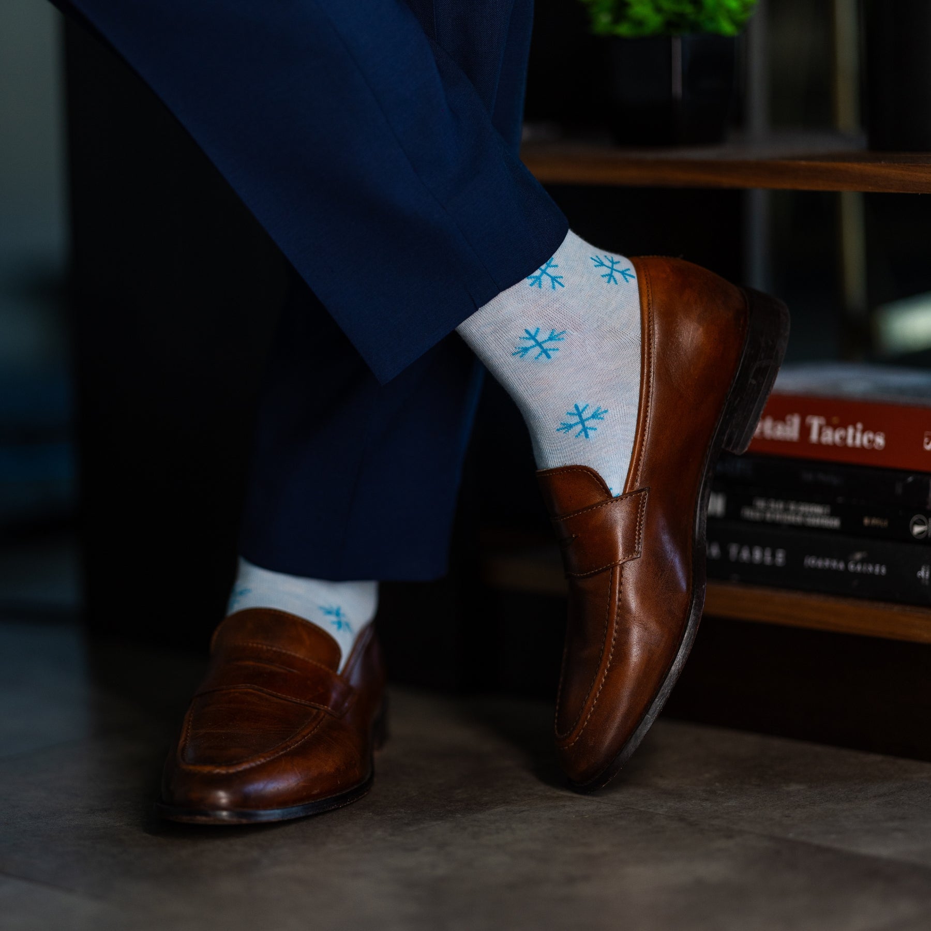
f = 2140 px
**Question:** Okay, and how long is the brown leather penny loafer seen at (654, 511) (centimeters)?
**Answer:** approx. 27.2 centimeters

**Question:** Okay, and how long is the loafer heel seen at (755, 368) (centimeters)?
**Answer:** approx. 8.4 centimeters

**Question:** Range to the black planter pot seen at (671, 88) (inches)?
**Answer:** approx. 50.5 inches

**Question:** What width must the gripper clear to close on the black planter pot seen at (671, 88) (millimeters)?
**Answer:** approx. 77 millimeters

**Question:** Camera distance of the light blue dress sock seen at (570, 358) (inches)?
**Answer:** approx. 42.6 inches

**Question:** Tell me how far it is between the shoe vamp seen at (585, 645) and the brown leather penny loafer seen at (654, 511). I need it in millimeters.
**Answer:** approx. 77 millimeters

